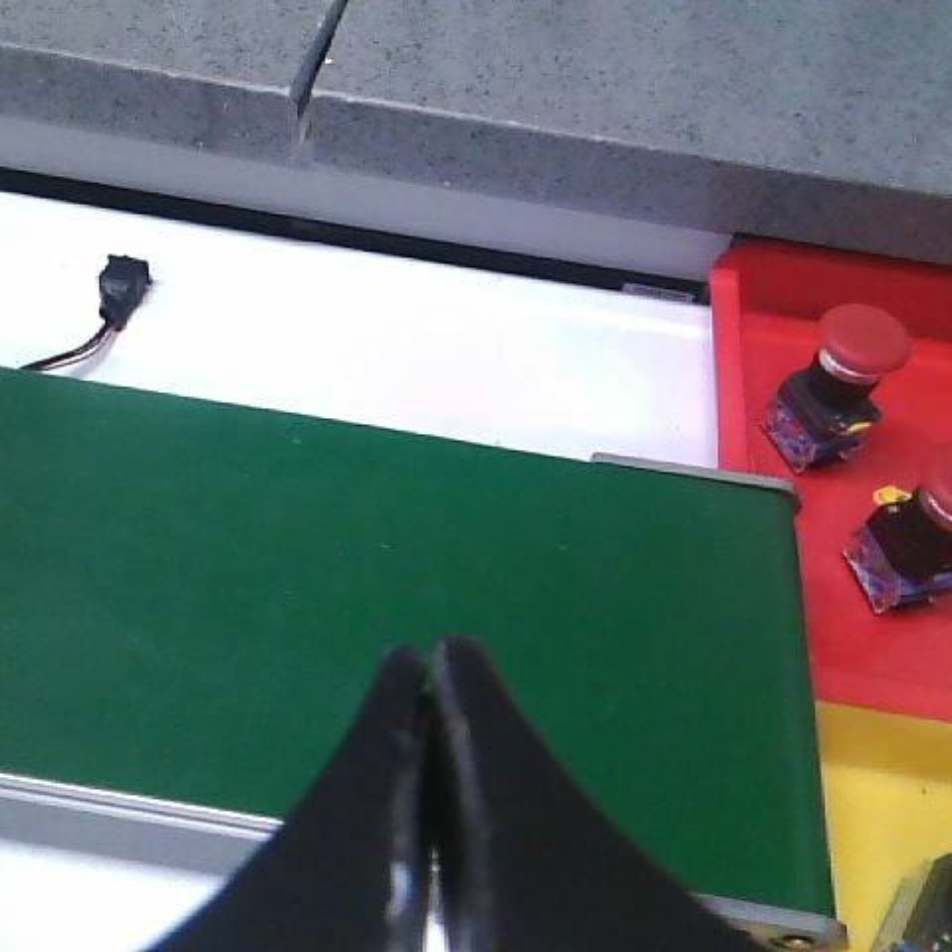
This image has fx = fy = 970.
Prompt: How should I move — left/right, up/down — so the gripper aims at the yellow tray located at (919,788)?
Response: Right: 181 mm; down: 175 mm

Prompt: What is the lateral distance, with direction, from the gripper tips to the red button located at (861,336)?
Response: Right: 175 mm

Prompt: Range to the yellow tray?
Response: 367 mm

